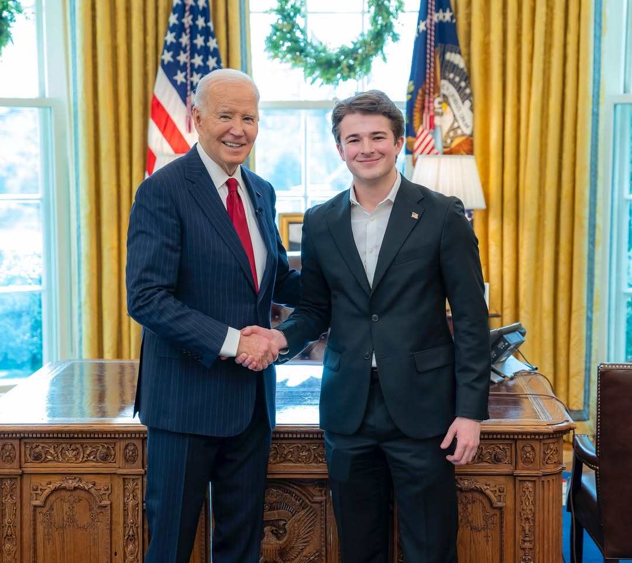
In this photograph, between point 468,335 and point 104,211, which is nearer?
point 468,335

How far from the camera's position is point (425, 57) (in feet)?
14.8

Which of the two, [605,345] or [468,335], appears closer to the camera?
[468,335]

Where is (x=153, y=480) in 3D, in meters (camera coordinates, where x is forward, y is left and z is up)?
(1.92, 0.42, -0.52)

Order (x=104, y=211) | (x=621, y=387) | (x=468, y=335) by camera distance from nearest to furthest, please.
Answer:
1. (x=468, y=335)
2. (x=621, y=387)
3. (x=104, y=211)

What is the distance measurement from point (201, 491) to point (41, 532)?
2.16 feet

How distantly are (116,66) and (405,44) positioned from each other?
182cm

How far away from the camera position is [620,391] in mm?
2182

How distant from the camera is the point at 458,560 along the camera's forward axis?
2160 millimetres

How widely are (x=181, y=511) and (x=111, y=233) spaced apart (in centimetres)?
286

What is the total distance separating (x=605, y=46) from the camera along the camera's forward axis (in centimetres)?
448

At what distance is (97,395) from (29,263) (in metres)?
2.50

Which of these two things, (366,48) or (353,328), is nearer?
(353,328)

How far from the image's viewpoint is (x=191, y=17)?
4.40 m

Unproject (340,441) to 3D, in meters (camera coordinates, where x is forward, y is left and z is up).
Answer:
(1.89, -0.06, -0.41)

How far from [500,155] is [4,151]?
3.08 meters

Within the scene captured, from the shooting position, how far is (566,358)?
4570 millimetres

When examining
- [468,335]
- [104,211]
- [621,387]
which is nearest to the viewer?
[468,335]

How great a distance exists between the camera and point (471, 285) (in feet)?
5.94

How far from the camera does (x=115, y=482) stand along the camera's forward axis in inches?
88.5

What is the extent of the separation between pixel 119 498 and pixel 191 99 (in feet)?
9.24

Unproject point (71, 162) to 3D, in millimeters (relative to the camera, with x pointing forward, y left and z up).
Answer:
(4504, 1490, 725)

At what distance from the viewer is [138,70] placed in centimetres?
445
